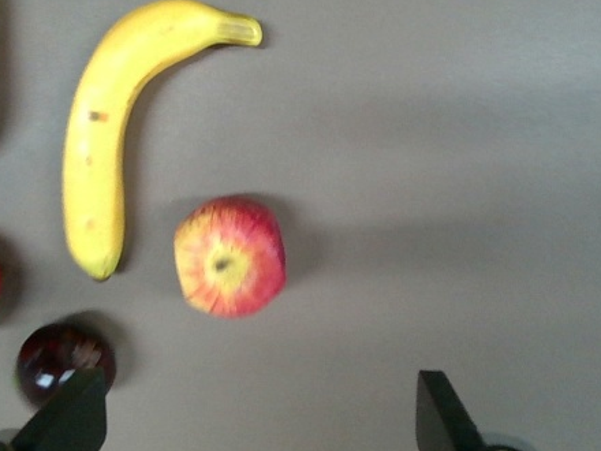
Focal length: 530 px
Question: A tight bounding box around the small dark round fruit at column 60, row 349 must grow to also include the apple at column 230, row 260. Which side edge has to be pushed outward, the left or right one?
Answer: right

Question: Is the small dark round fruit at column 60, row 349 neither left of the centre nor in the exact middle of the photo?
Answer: no

